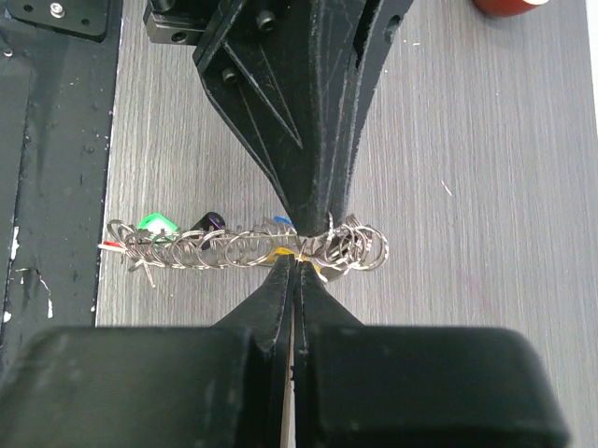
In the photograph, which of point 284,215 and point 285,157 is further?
point 284,215

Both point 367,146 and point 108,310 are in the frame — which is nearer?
point 108,310

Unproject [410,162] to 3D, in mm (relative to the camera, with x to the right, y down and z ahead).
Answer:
(130, -72, 431)

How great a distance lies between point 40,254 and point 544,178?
0.609m

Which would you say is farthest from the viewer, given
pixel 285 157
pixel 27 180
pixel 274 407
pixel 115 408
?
pixel 27 180

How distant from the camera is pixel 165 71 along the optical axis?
1.098ft

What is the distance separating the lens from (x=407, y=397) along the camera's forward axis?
0.030 meters

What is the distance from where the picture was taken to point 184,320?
0.317 meters

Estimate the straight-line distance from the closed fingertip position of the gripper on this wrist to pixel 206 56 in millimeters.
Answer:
88

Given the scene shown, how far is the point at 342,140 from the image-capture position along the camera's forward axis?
0.135 metres

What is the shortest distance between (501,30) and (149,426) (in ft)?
2.129

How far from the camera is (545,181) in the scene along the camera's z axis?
0.521m

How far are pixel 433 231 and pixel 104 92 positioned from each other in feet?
1.208

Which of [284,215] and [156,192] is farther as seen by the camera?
[284,215]

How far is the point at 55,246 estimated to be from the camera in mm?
286

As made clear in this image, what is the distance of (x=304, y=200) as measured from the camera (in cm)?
14.5

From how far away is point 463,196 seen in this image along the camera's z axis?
18.01 inches

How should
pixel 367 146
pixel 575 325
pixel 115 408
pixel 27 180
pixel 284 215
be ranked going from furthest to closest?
pixel 575 325 > pixel 367 146 > pixel 284 215 > pixel 27 180 > pixel 115 408

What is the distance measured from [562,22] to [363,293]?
22.31 inches

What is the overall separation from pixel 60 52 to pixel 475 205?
46.8cm

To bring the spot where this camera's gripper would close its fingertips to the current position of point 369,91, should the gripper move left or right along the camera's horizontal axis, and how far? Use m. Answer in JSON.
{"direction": "right", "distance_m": 0.028}

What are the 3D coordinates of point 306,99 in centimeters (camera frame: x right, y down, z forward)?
(0.2, -4.3, 12.5)

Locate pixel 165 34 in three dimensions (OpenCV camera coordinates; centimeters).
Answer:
(-4.9, -6.9, 13.3)

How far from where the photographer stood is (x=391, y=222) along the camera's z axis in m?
0.411

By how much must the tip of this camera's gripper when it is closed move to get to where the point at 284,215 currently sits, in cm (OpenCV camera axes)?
(-1.3, -2.6, 21.5)

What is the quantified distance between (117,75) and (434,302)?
1.312 ft

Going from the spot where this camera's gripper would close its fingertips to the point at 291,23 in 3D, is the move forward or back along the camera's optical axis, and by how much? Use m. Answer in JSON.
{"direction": "back", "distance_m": 0.031}
